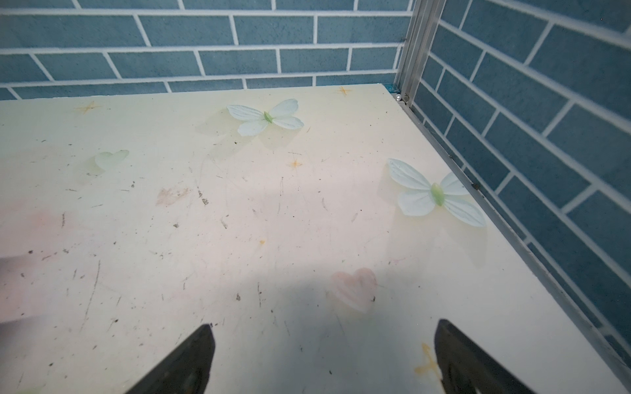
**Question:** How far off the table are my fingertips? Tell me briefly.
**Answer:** To bring its tips level with the table, the hand must descend 6.7 centimetres.

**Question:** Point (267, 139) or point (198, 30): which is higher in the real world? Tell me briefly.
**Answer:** Of point (267, 139) and point (198, 30), point (198, 30) is higher.

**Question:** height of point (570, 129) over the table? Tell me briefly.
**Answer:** Relative to the table, the height of point (570, 129) is 6.7 centimetres.

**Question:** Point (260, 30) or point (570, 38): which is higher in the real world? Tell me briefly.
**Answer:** Of point (260, 30) and point (570, 38), point (570, 38) is higher.

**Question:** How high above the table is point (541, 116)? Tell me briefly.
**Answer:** Relative to the table, the height of point (541, 116) is 6.2 centimetres.

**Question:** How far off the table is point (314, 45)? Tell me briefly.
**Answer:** Measured up from the table, point (314, 45) is at 5.0 centimetres.

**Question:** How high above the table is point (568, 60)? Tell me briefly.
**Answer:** Measured up from the table, point (568, 60) is at 10.8 centimetres.

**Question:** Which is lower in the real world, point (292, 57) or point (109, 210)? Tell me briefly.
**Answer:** Of point (292, 57) and point (109, 210), point (109, 210) is lower.

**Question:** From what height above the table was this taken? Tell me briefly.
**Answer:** The lens's height over the table is 17.2 centimetres.

